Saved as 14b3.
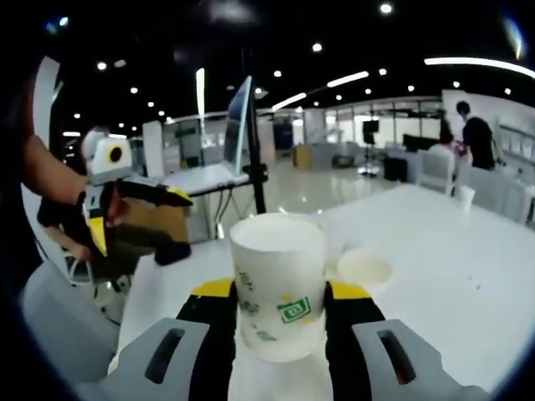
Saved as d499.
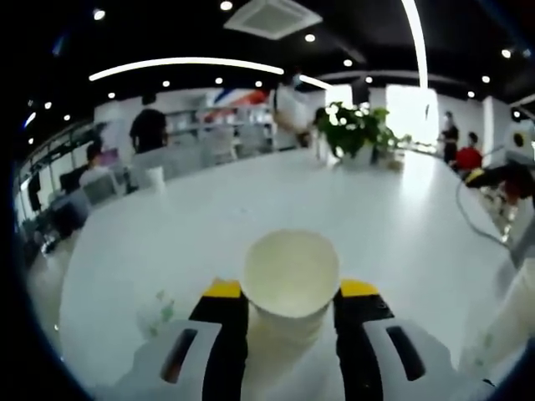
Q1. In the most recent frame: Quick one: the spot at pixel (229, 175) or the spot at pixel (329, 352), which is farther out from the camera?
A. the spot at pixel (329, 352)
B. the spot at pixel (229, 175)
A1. B.

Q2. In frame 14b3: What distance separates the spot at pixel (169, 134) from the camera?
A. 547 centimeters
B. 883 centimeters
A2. A.

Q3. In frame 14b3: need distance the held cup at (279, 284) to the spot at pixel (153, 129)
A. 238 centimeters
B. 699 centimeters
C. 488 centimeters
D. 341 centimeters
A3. B.

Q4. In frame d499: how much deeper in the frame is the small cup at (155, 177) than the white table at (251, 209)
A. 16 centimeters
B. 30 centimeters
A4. A.

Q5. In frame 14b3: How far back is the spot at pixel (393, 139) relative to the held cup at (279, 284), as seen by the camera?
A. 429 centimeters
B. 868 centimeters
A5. A.

